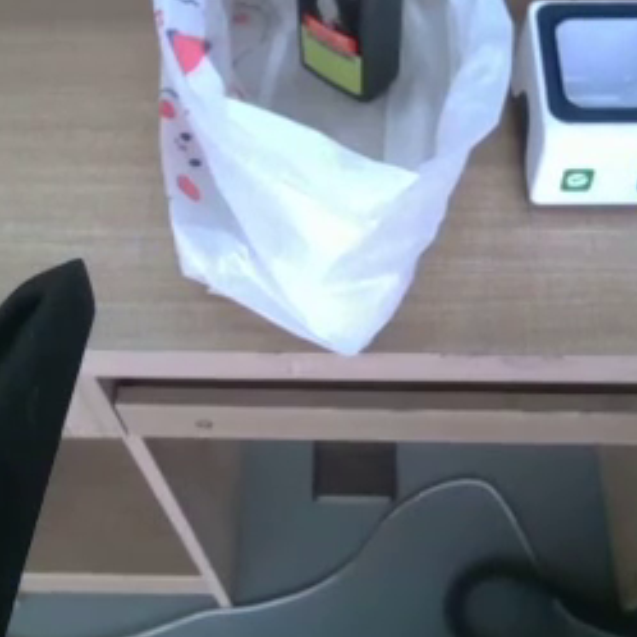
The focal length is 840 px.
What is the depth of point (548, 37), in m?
0.48
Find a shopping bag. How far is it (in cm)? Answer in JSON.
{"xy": [315, 205], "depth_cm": 36.4}
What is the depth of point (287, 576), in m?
1.08
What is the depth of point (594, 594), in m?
1.06
